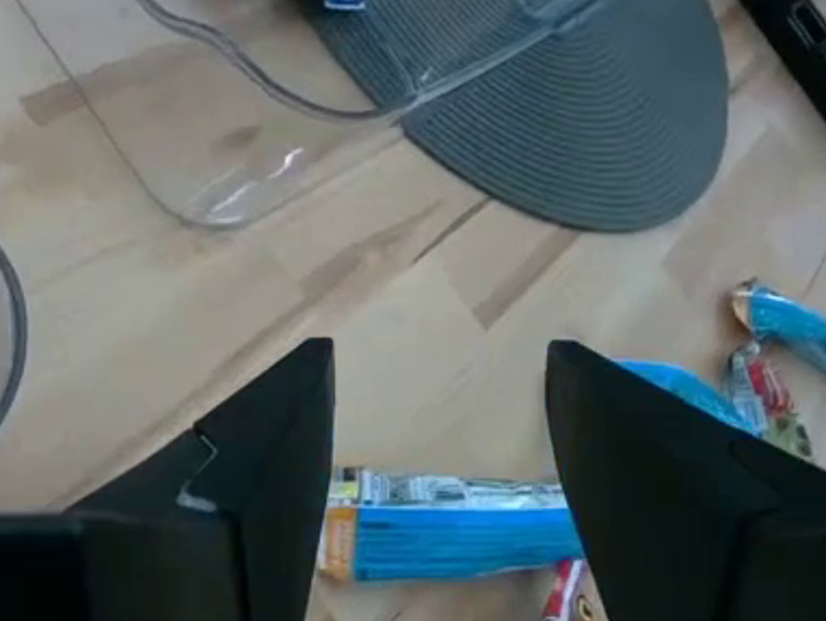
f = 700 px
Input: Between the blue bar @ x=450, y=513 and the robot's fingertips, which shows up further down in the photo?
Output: The blue bar @ x=450, y=513 is further down in the photo.
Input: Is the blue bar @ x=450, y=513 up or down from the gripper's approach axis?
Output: To aim directly at the blue bar @ x=450, y=513, the end effector must shift, in its own frame, down.
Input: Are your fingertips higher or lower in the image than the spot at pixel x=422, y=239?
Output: In the image, the fingertips appear lower than the spot at pixel x=422, y=239.
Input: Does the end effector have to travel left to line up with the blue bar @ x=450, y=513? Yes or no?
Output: no
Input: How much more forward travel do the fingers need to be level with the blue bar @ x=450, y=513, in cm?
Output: Along where the gripper points, the separation between its tips and the blue bar @ x=450, y=513 is 10.5 cm.
